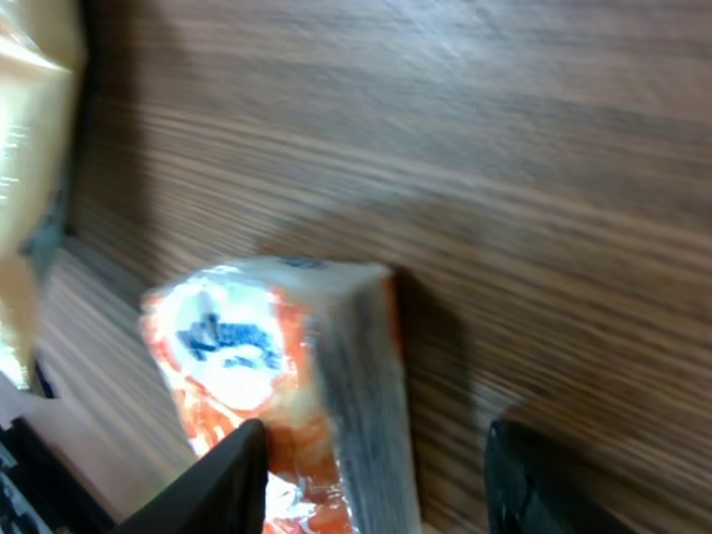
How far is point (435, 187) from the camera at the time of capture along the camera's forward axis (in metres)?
0.085

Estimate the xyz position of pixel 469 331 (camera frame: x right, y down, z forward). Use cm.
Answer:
(2.2, 1.2, 9.1)

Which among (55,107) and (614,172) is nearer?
(614,172)

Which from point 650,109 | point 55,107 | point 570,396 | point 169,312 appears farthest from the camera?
point 55,107

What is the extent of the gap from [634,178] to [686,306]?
0.020 m

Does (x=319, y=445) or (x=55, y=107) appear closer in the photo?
(x=319, y=445)

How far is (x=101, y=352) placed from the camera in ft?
0.717

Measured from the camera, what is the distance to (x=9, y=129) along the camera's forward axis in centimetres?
12.6

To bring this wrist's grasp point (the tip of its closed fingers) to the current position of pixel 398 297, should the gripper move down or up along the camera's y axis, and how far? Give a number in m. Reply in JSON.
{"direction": "up", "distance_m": 0.028}

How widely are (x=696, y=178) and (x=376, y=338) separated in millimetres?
58

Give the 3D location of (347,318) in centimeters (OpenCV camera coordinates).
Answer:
(-0.1, 0.9, 8.6)

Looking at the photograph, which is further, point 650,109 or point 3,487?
point 3,487

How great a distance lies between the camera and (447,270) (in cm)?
8.9

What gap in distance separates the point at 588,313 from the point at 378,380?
0.041m

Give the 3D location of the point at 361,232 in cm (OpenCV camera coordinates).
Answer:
(0.1, -0.7, 9.9)

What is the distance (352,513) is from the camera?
93 mm

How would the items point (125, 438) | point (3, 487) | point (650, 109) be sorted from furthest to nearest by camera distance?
point (3, 487), point (125, 438), point (650, 109)

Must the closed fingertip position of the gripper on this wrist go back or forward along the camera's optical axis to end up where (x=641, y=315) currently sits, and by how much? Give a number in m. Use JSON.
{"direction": "back", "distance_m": 0.025}

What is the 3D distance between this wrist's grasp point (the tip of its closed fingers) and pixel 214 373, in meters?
0.035

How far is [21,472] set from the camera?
0.340m

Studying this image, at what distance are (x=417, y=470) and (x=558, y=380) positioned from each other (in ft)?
0.152

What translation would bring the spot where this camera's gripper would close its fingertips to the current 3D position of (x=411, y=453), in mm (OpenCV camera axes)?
(9, 8, 14)

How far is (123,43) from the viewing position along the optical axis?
0.429 ft

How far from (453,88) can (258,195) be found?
56 mm

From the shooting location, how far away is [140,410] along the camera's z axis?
0.213 metres

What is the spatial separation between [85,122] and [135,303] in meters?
0.064

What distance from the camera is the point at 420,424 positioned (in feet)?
0.351
